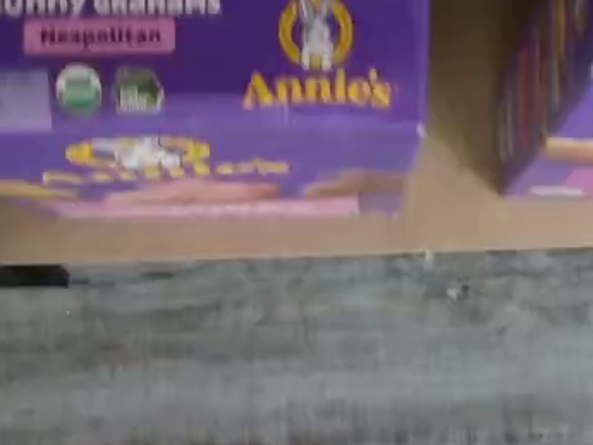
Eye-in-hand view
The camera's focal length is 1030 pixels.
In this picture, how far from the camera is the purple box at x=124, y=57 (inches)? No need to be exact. Approximately 9 in.
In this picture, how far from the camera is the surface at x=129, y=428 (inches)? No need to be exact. Approximately 19 in.
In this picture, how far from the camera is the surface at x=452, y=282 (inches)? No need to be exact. Approximately 19 in.
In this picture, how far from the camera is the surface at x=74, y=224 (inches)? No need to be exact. Approximately 17 in.
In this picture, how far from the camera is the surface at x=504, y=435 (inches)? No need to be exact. Approximately 18 in.
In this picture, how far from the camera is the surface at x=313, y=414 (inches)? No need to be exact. Approximately 19 in.
